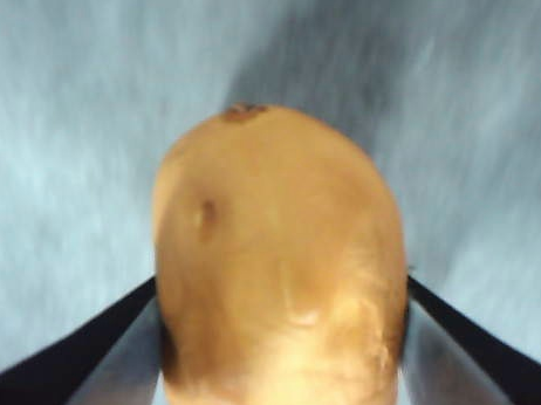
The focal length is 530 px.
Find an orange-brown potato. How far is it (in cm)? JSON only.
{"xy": [279, 221], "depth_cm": 9.2}
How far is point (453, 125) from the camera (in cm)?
14.1
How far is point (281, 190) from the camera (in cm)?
9.4
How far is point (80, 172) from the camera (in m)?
0.164
